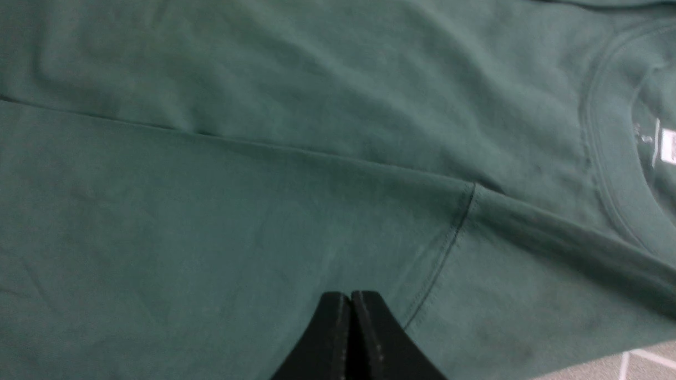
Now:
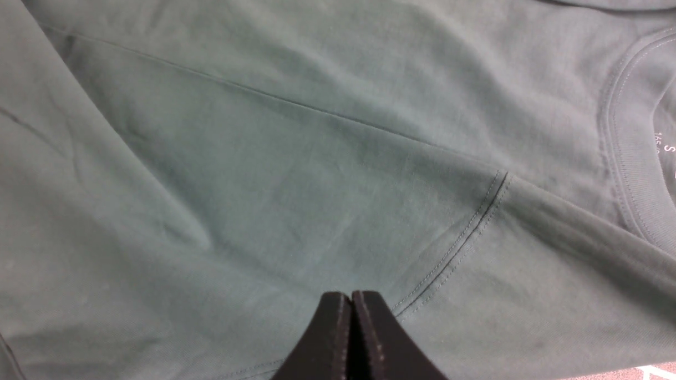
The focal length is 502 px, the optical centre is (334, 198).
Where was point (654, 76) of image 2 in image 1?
[631, 70]
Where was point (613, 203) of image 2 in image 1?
[594, 191]
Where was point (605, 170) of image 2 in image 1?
[586, 159]
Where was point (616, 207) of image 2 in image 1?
[597, 194]
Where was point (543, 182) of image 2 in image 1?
[527, 169]
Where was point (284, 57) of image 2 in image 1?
[284, 50]
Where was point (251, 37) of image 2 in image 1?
[252, 31]
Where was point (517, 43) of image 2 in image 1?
[504, 38]
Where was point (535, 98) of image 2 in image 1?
[521, 90]
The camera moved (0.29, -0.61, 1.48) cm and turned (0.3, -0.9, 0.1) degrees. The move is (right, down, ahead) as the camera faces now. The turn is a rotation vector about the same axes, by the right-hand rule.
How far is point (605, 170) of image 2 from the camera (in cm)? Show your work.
In image 1: (586, 159)
Lens distortion: small
Without the rotation = (586, 159) rotated by (-0.3, 0.9, -0.1) degrees = (596, 161)
Parallax in x = 596 − 605 = -9 px, too small to triangulate
Estimated depth ≈ 25.5 cm
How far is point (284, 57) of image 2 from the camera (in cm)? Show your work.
In image 1: (284, 50)
Lens distortion: small
Without the rotation = (284, 50) rotated by (-0.3, 0.9, -0.1) degrees = (292, 53)
Parallax in x = 292 − 284 = 8 px, too small to triangulate
Estimated depth ≈ 27.8 cm
